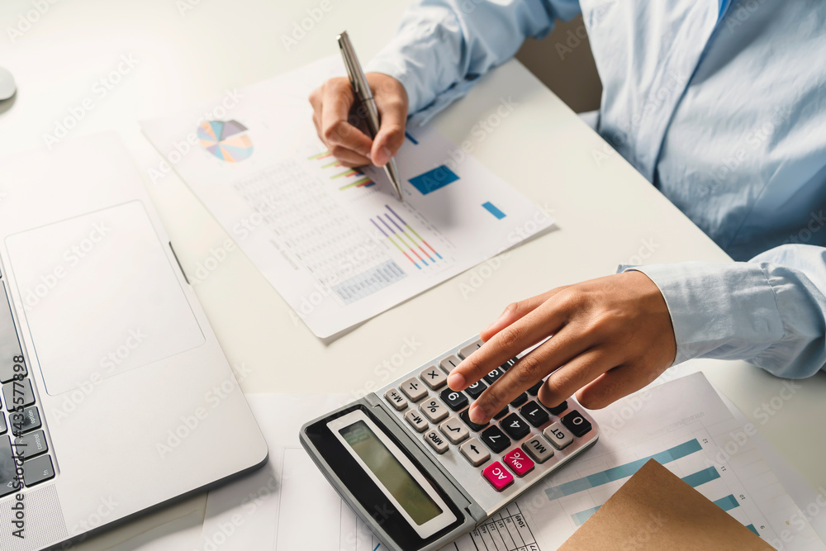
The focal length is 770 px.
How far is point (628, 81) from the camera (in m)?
0.749
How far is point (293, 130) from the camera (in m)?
0.690
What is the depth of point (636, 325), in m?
0.506
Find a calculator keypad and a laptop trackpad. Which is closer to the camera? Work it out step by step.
Calculator keypad: pixel (493, 438), depth ≈ 46.7 cm
Laptop trackpad: pixel (100, 297), depth ≈ 53.1 cm
Compare the depths: 46.7 < 53.1
Closer: calculator keypad
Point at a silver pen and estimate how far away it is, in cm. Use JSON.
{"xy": [366, 102], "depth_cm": 65.5}
